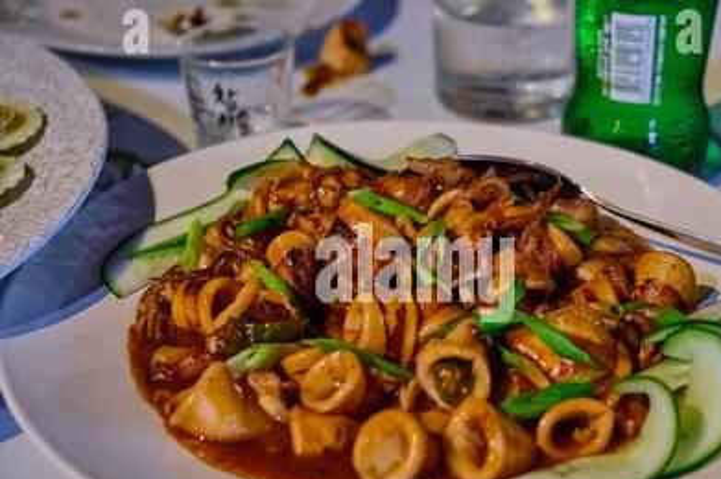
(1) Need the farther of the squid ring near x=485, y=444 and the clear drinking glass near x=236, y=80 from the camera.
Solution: the clear drinking glass
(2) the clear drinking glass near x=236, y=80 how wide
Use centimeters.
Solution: 5.6 centimeters
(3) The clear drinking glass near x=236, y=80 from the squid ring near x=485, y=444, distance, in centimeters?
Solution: 32.7 centimeters
